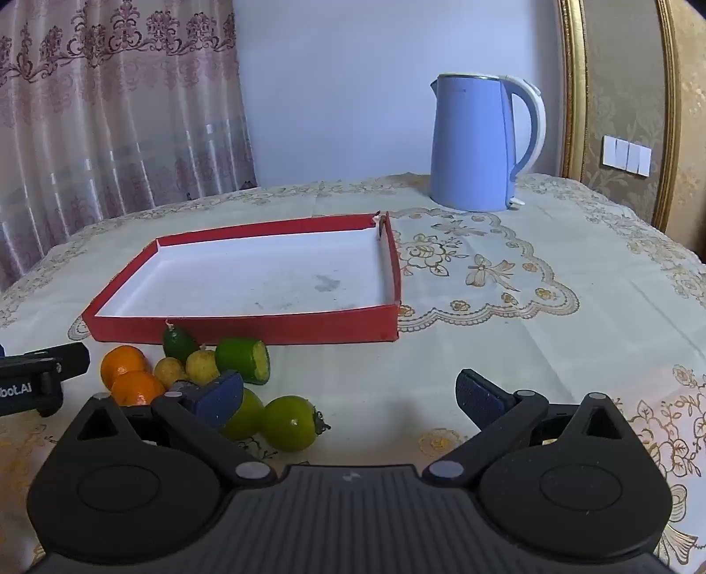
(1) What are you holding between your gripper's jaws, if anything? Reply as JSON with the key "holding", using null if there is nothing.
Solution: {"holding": null}
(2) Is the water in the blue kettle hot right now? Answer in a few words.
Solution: Can't tell from a photo.
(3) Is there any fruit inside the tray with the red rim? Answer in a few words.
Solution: No, the tray is empty.
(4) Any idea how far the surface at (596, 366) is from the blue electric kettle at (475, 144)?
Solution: about 38.5 cm
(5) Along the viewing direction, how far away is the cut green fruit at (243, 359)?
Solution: about 21.5 cm
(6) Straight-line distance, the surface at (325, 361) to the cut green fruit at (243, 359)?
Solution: about 6.4 cm
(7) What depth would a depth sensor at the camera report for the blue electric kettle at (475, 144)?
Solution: about 45.6 cm
